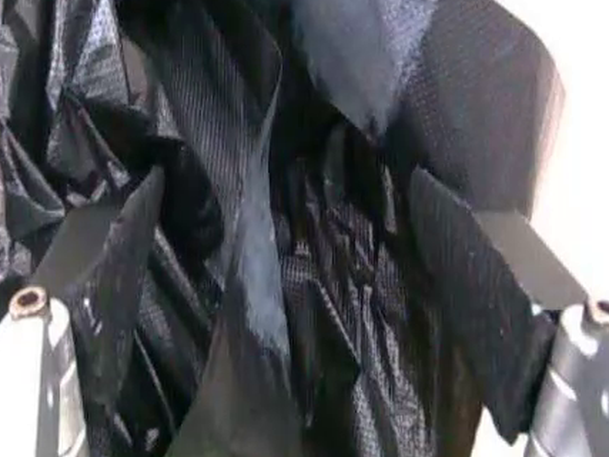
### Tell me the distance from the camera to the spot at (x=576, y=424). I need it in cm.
7.1

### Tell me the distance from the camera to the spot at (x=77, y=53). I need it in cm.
10.0

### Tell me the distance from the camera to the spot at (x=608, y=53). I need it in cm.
30.1

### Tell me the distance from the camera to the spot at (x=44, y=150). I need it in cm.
9.9

